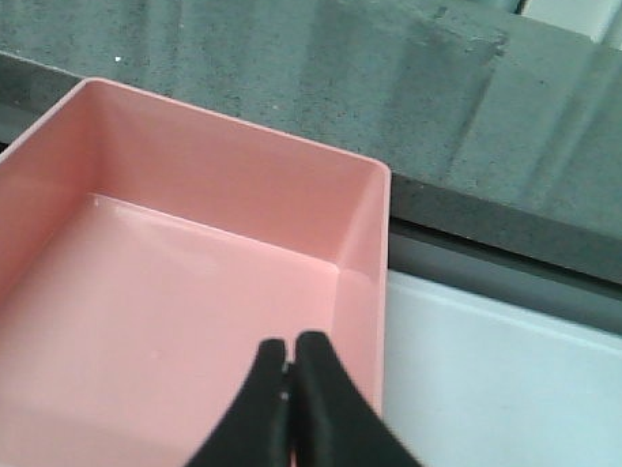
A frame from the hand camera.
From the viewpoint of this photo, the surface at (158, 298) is 47.0 cm away.
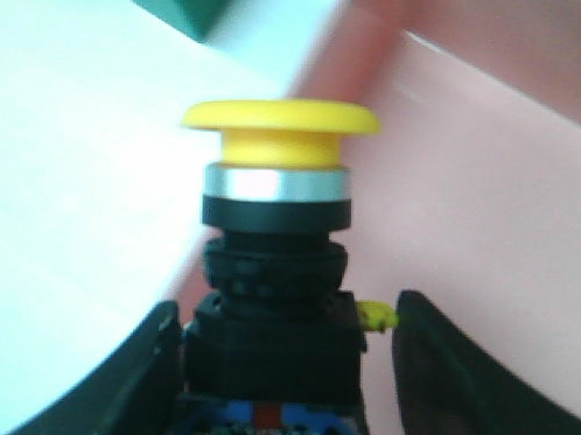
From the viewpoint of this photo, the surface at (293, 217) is 9.4 cm away.
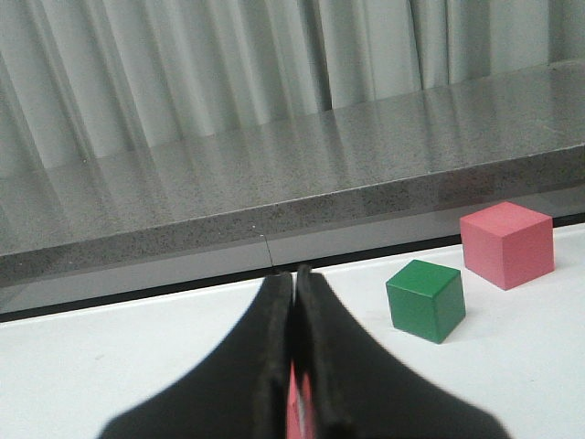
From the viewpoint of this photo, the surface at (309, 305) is 9.9 cm away.
